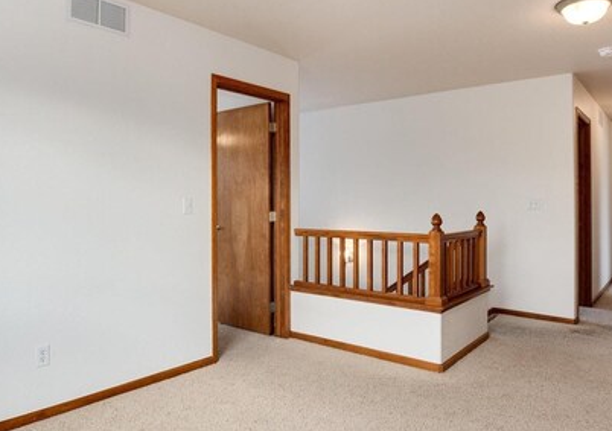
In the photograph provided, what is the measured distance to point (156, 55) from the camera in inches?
128

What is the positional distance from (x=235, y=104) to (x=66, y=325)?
2.62 metres

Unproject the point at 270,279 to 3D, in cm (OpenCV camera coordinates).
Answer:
(-31, 55, 439)

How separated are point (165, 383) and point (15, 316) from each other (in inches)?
40.9

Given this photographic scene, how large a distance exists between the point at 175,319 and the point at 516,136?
147 inches

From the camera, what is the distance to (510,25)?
360 centimetres

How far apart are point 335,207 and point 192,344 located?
133 inches

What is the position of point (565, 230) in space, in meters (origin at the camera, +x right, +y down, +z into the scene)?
(2.40, 0.15, 4.92)

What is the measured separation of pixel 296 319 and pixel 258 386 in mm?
1157

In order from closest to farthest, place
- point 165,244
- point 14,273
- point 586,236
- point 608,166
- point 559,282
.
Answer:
point 14,273
point 165,244
point 559,282
point 586,236
point 608,166

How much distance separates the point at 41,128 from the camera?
2.67 metres

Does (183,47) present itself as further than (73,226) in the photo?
Yes

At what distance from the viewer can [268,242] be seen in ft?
14.3

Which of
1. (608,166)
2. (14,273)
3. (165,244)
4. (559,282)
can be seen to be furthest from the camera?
(608,166)

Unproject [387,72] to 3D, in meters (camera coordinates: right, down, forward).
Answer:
(0.74, -1.30, 4.81)

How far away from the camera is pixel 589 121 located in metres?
5.78

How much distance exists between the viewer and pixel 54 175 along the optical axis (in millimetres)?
2715

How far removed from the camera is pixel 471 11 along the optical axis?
3.34m

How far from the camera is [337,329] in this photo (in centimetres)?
406

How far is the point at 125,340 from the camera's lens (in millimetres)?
3062

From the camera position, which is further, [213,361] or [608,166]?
[608,166]

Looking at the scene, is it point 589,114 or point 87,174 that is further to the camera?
point 589,114

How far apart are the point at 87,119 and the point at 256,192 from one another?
1.76 meters
